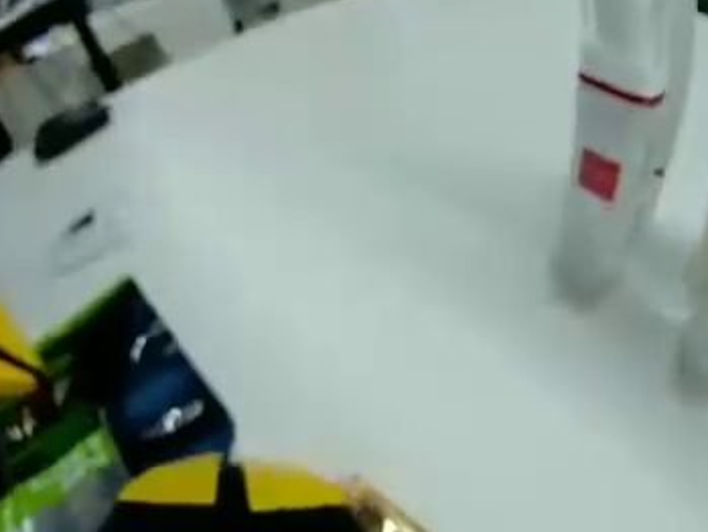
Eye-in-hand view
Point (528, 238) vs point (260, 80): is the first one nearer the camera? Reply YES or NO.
YES
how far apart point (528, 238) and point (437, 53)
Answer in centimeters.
distance from point (528, 238) to point (437, 53) is roughly 26.3 cm
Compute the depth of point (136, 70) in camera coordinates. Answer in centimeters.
The distance from the camera to point (136, 70) is 153.5 cm.
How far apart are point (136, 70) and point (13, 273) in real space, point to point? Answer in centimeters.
The real-world distance between point (136, 70) and point (13, 273) is approximately 169.4 cm.
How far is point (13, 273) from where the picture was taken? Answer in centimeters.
Measured from the camera, point (13, 273) is 22.9 cm away.
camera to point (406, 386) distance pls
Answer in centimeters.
Point (406, 386) is at a depth of 15.1 cm.
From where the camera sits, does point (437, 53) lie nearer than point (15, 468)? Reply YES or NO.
NO
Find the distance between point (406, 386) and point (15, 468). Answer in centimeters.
The actual distance between point (406, 386) and point (15, 468) is close to 16.6 cm.
